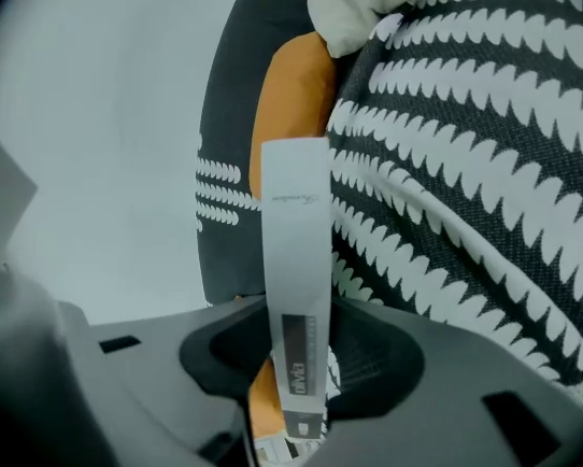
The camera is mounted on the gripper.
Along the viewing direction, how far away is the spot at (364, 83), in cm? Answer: I'd say 14.6 centimeters.
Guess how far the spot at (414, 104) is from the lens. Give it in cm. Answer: The spot at (414, 104) sits about 10.3 centimeters away.
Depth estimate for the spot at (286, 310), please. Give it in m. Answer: I'd say 0.085 meters.
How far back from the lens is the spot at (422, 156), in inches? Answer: I'd say 4.2 inches.
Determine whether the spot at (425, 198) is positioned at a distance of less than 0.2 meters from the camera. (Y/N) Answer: Y
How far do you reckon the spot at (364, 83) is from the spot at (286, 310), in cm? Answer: My estimate is 25.9 centimeters.
